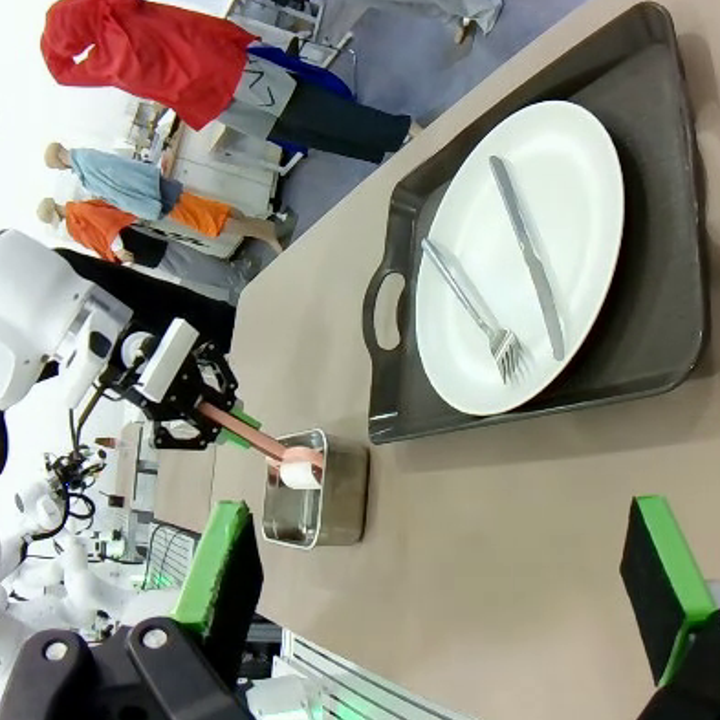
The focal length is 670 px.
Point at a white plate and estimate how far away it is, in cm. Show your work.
Position in the image: (557, 152)
Opposite edges: (468, 413), (571, 103)
Apparent size = sqrt((571 - 468)^2 + (413 - 103)^2) = 327 px
Real size ≈ 25.6 cm
Distance from the camera = focal length * real size / apparent size = 670 * 25.6 / 327 = 52.5 cm
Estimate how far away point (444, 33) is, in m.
2.899
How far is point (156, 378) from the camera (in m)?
0.547
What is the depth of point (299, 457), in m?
0.690
